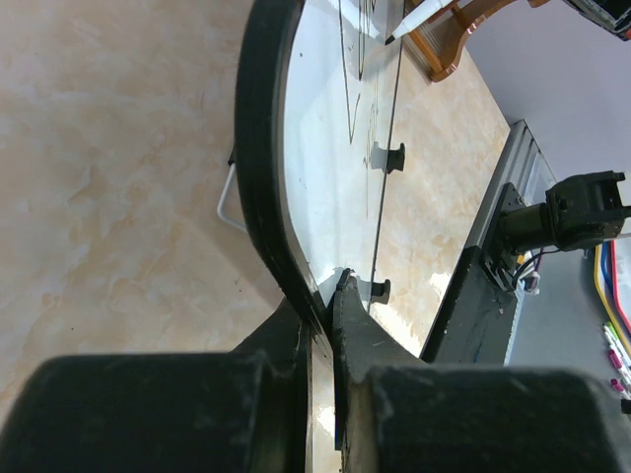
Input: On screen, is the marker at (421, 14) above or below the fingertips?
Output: above
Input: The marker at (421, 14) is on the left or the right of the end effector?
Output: right
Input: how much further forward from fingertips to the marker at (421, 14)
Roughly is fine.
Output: 0.15 m
